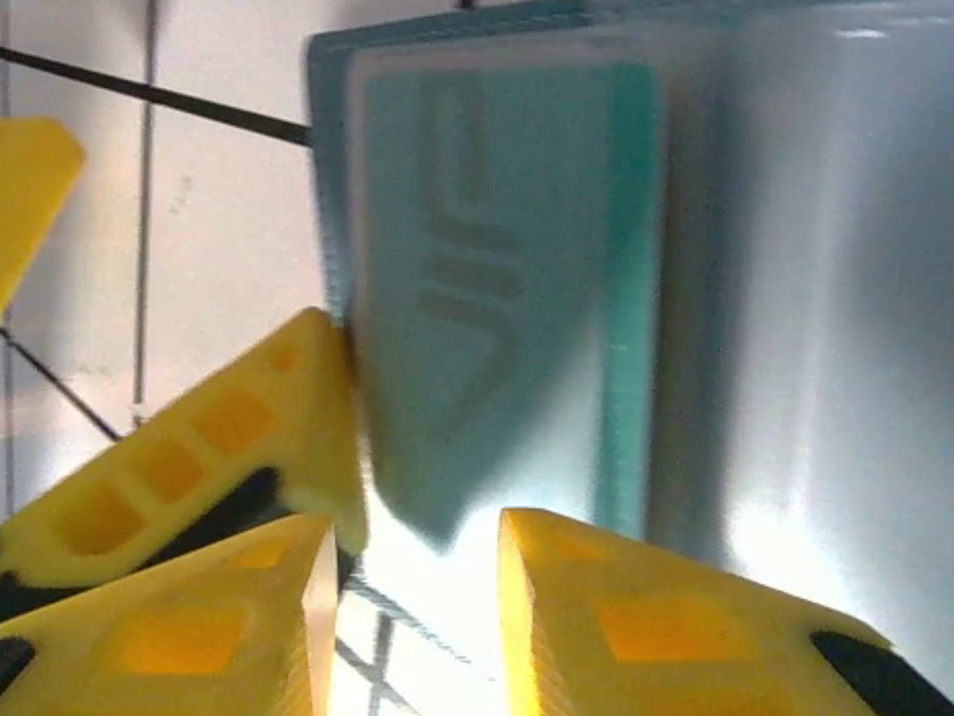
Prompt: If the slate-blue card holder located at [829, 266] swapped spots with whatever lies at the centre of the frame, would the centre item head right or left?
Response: Right

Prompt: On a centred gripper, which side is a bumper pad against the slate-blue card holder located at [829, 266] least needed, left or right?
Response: Left

